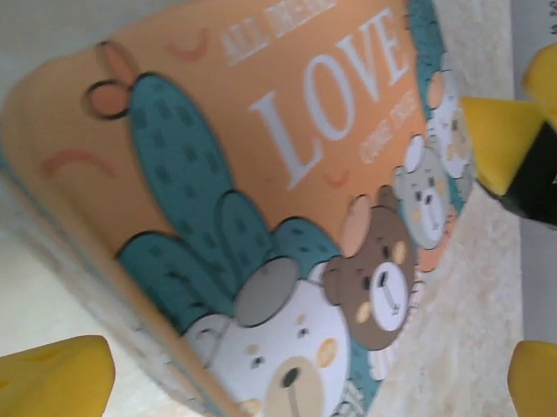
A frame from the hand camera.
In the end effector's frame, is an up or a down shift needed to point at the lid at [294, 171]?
up
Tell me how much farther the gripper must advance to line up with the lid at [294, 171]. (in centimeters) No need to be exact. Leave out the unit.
3
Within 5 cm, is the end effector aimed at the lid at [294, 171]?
yes
